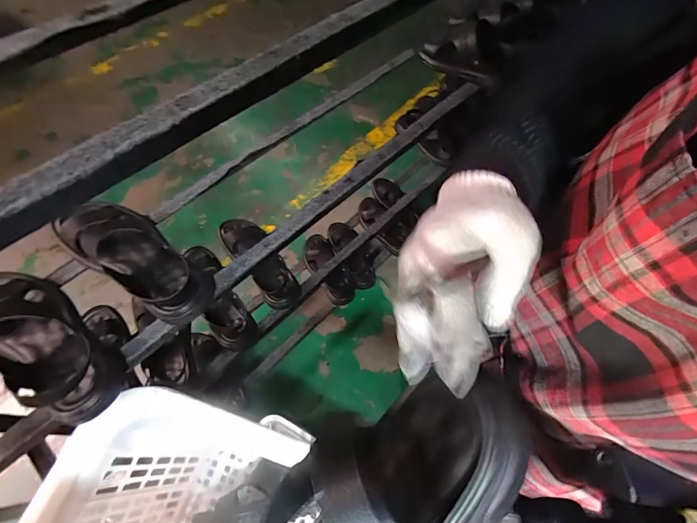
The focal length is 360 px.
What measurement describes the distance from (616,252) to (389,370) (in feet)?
3.725

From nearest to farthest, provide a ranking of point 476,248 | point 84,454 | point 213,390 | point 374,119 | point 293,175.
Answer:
point 476,248
point 84,454
point 213,390
point 293,175
point 374,119

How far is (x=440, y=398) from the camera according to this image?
234 millimetres

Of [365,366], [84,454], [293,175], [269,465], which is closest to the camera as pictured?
[84,454]

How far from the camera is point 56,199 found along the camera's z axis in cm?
28.5

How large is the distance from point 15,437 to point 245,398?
66.2 cm

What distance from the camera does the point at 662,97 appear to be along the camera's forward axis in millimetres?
216

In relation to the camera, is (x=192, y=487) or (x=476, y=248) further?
(x=192, y=487)

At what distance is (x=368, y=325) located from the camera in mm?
1338

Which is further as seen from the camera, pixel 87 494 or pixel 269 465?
pixel 269 465

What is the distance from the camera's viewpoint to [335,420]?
46.51 inches

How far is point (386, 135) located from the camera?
198.1 centimetres

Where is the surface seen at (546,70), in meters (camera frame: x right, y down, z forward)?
(0.568, -0.546, 1.022)

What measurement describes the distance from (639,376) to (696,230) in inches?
4.30

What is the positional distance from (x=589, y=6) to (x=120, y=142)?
115.8 centimetres

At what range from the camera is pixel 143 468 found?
617 mm

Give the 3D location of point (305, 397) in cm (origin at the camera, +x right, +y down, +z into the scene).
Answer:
(-14.4, 45.6, 119.8)

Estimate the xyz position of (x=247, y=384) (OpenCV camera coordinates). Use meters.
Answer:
(-0.316, 0.384, 1.117)

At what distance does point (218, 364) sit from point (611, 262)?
2.649ft

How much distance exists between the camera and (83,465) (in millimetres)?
481

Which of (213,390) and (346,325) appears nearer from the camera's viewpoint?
(213,390)

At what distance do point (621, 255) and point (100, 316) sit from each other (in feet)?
3.241

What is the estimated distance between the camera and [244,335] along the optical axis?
2.759ft
